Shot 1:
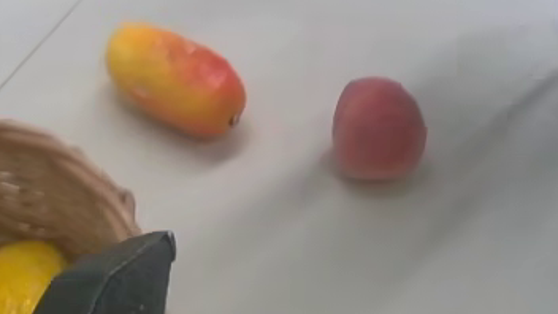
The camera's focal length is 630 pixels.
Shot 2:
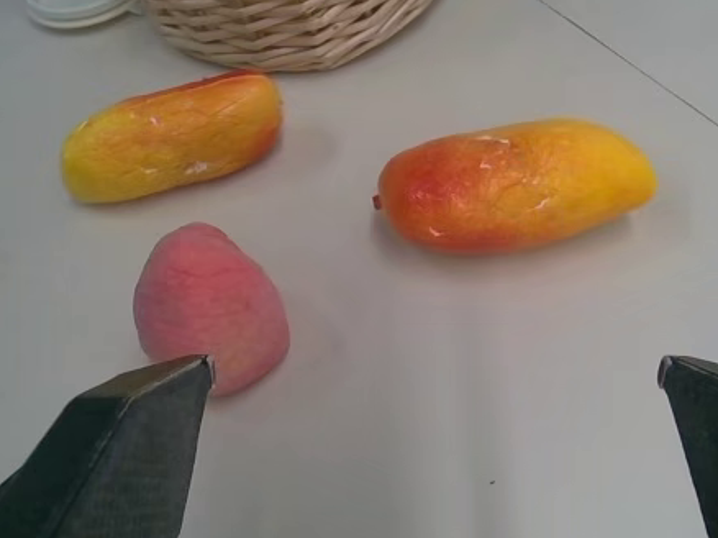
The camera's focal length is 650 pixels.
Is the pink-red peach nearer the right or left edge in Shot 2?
left

